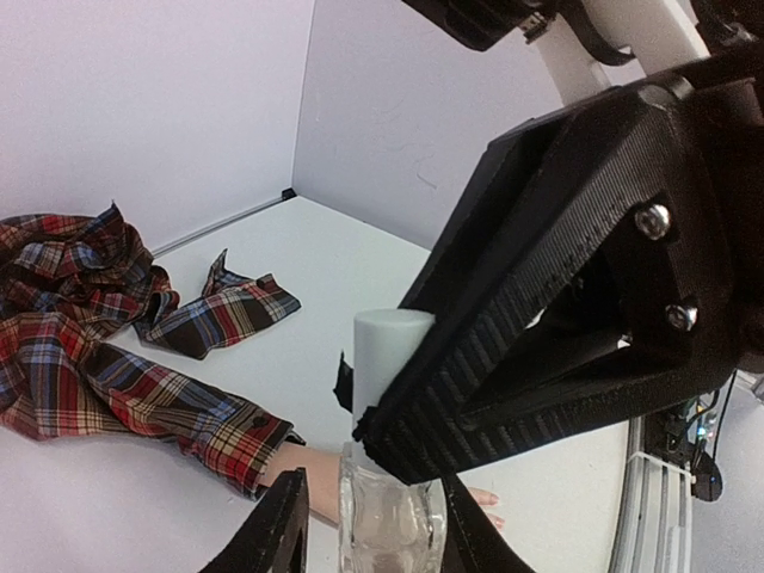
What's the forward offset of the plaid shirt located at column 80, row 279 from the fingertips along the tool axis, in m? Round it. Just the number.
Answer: 0.28
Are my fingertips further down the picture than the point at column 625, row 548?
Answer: no
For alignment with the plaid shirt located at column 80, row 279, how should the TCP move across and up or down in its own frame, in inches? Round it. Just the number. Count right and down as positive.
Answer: (-13, 3)
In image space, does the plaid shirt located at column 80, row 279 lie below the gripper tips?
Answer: no
